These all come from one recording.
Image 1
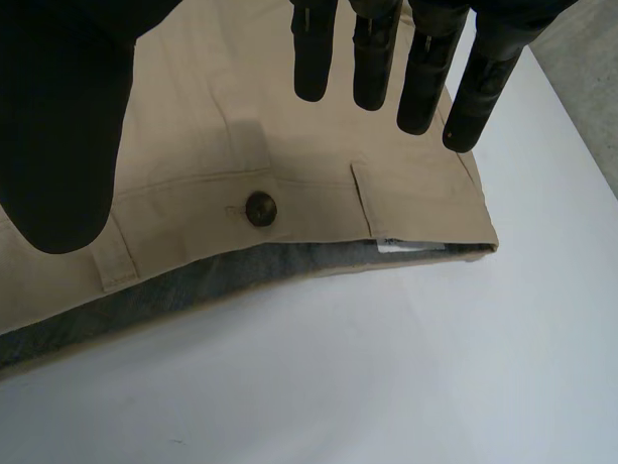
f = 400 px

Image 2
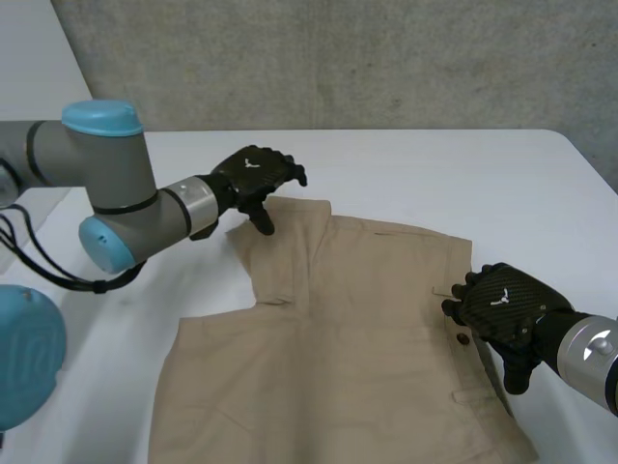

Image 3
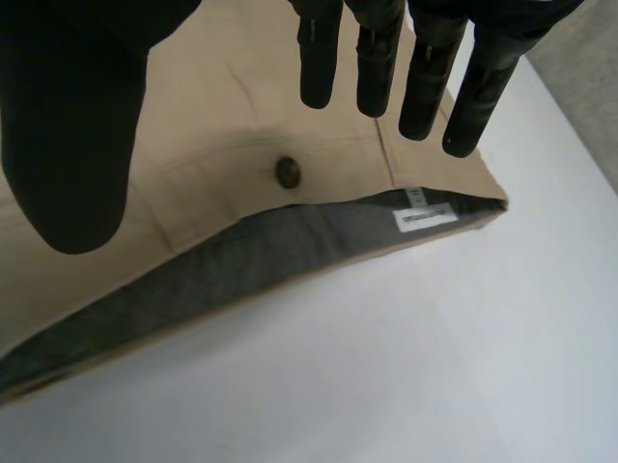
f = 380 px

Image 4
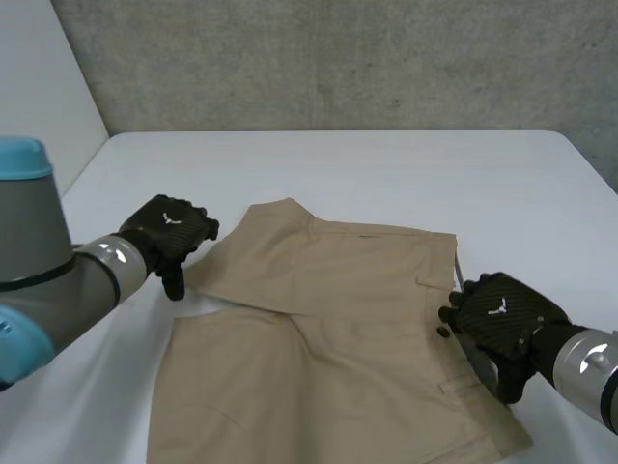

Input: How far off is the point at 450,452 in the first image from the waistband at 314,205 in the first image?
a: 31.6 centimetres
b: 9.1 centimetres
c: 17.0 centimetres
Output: c
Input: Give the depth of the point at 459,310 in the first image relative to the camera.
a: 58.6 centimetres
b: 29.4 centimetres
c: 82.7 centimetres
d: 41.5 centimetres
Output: b
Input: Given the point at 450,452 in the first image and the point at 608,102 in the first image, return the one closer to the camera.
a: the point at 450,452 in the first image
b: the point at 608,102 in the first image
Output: a
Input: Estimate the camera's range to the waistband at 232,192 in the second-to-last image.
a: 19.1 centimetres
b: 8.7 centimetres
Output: a
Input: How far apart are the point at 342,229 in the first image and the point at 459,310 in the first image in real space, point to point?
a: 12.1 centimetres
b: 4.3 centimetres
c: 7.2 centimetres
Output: a
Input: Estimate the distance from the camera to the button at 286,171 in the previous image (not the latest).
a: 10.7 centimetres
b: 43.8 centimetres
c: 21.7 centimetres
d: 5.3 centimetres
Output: c
